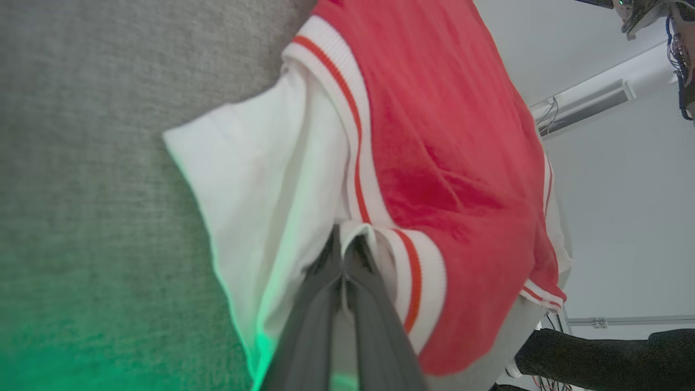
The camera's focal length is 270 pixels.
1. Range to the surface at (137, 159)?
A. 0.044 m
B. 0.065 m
B
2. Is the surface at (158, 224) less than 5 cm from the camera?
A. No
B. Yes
A
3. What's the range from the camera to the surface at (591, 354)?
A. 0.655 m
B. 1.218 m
A
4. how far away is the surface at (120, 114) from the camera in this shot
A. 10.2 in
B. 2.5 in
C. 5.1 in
B
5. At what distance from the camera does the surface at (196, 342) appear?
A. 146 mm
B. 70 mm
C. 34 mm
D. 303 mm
B
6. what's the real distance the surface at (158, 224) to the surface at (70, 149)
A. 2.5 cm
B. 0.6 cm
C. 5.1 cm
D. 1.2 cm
A
